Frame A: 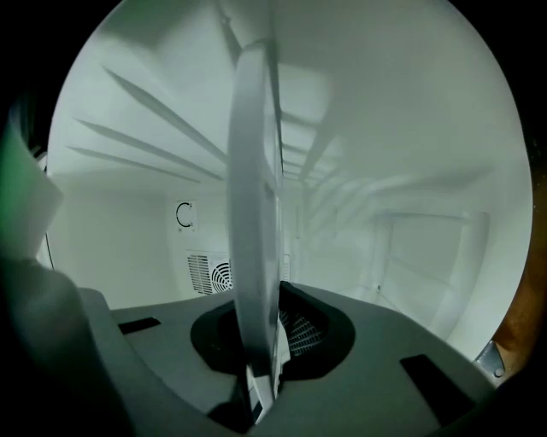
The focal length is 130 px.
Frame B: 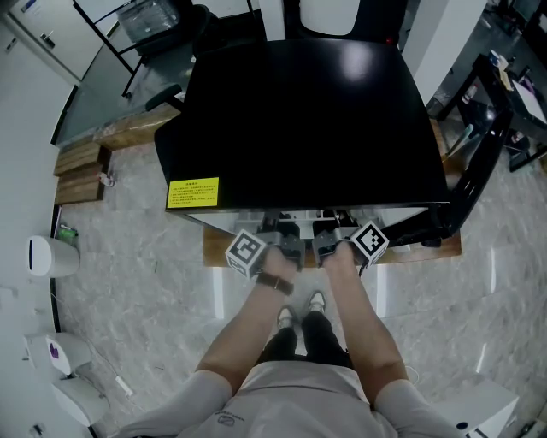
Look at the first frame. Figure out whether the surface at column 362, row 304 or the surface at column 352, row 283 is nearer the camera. surface at column 362, row 304
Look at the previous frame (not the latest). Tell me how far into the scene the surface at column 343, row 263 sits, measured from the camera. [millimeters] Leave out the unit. 192
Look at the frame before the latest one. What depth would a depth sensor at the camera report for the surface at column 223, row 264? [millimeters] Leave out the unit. 204
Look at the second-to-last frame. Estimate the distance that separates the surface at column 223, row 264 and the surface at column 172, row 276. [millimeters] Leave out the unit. 136
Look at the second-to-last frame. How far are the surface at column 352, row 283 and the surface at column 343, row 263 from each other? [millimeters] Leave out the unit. 52
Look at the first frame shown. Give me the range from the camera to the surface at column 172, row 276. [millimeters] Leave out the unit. 217
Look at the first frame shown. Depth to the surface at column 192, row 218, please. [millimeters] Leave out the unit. 204
